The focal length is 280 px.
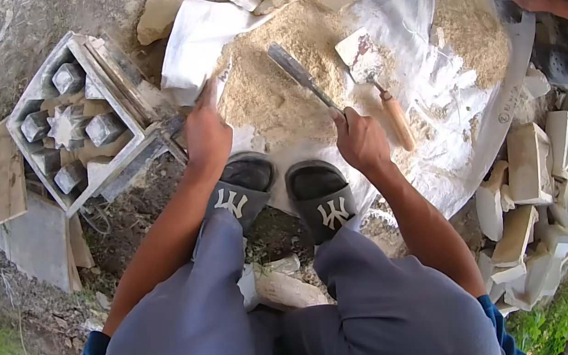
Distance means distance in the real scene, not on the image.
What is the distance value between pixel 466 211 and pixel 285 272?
0.520 metres

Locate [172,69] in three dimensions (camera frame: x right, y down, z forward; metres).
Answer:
(-0.175, -0.167, 0.397)

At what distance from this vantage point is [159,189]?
54.2 cm

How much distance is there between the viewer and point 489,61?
1.651 feet

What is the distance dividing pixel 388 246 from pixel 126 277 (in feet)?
1.874

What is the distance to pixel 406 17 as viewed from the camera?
0.463 m

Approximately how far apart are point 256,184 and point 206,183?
12.2cm

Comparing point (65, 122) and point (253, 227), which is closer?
point (65, 122)

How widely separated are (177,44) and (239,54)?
5.21 inches

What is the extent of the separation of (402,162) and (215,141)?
1.298 ft

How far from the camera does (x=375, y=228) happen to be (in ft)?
2.022

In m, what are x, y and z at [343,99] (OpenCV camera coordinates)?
(0.117, -0.149, 0.526)

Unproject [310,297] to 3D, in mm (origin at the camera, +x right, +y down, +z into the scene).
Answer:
(61, 262, 579)

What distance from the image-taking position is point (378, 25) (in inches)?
19.15

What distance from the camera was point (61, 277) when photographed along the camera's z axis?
1.598 ft

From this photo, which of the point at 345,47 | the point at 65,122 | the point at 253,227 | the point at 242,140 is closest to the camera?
the point at 65,122

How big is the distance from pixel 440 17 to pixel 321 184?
447 mm

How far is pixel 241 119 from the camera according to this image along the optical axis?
0.511 m

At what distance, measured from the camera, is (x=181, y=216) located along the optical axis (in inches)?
14.53

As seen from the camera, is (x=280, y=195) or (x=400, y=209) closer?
(x=400, y=209)

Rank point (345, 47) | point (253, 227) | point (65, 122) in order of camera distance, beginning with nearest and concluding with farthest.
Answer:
point (65, 122) → point (345, 47) → point (253, 227)

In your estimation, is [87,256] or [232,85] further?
[87,256]

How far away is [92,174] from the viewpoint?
1.251 feet
